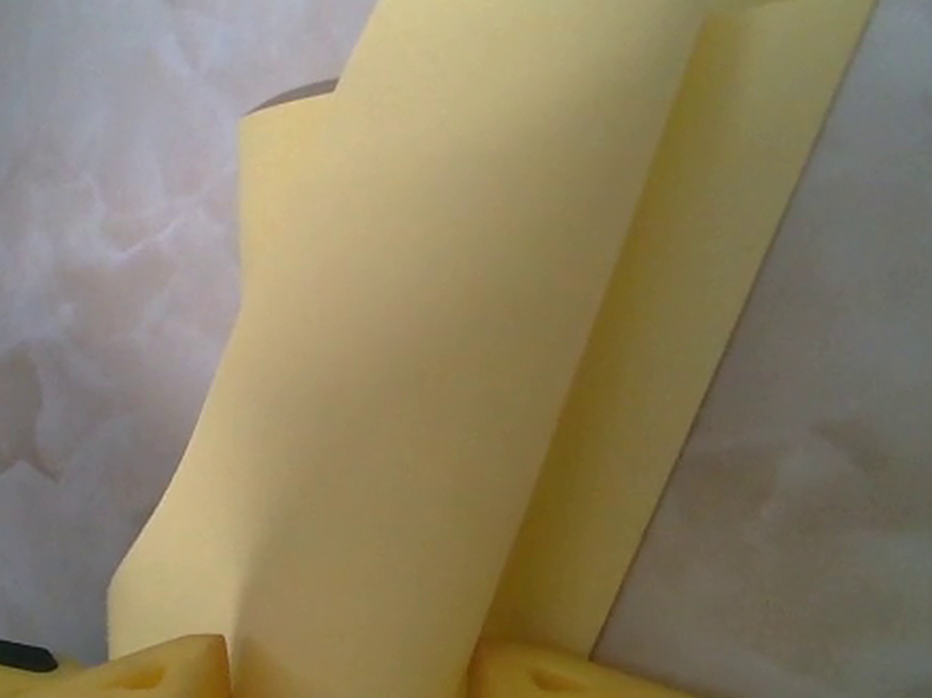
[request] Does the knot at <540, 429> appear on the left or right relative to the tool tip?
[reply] Not in view.
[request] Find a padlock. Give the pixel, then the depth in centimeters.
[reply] No padlock in this image.
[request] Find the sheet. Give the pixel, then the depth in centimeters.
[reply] <478, 334>, 7.5cm
